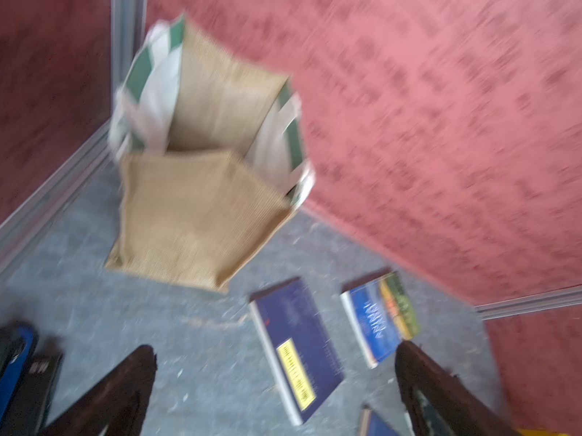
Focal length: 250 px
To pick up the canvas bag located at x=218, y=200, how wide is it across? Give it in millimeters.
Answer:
207 mm
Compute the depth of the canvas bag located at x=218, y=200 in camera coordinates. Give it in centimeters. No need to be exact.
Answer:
26 cm
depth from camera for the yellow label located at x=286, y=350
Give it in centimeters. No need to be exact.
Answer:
42 cm
